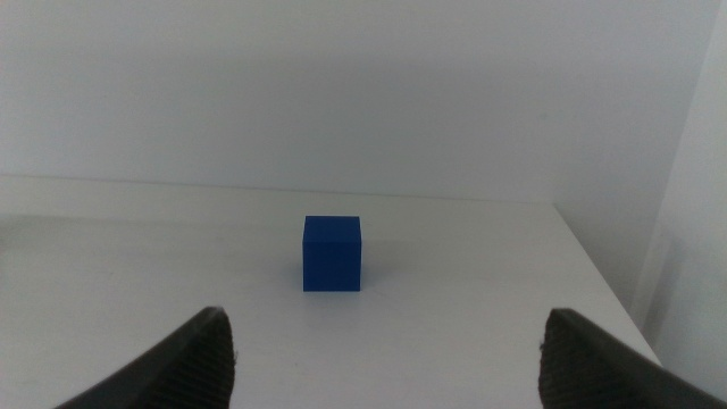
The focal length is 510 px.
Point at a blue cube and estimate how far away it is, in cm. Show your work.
Location: (331, 252)
Edge pixels: (332, 216), (332, 291)
Size in pixels = 291 - 216 = 75 px
True size: about 6.8 cm
Distance from the camera = focal length * true size / size in pixels = 510 * 6.8 / 75 = 46.2 cm
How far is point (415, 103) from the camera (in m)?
0.617
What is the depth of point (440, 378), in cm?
36.0
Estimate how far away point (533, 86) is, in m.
0.601
